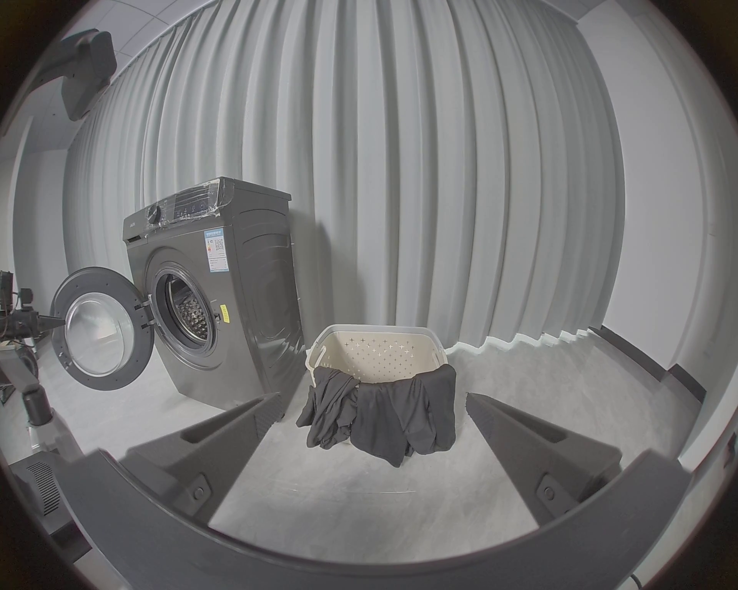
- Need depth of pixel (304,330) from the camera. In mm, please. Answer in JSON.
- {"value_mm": 1058}
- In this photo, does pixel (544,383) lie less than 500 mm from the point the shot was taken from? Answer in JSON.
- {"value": false}
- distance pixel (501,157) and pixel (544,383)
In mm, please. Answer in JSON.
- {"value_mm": 1145}
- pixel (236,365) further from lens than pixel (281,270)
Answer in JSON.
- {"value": false}
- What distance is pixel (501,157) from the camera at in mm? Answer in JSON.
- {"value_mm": 744}
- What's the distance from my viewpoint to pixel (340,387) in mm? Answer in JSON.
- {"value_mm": 450}
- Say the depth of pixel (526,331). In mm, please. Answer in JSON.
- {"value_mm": 1104}
